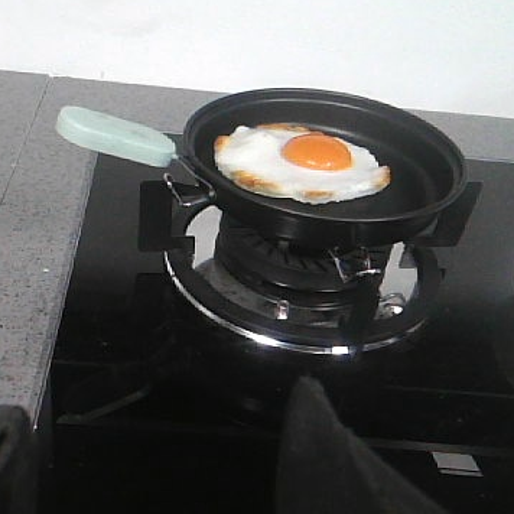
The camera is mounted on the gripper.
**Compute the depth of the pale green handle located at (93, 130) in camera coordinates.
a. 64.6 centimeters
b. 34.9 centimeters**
b.

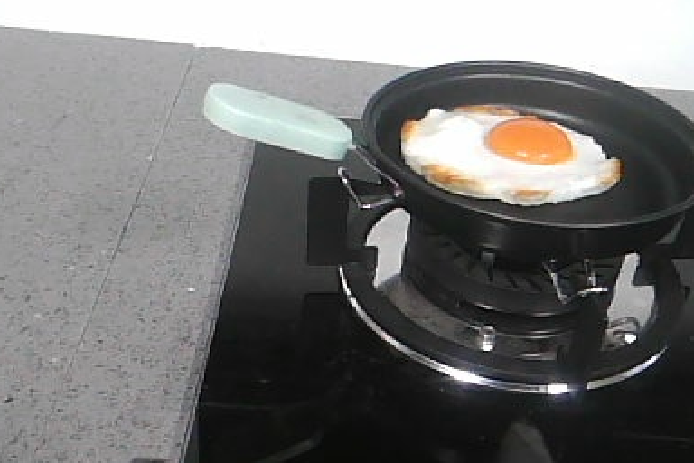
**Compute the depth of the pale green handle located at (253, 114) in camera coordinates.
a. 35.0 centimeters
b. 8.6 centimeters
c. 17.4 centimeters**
a.

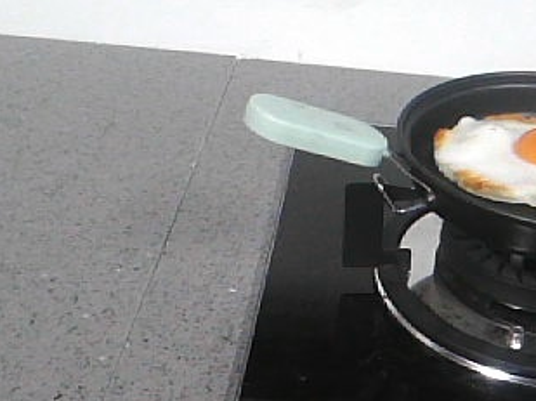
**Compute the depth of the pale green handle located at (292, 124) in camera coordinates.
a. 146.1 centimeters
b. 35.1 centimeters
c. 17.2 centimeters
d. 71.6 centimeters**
b.

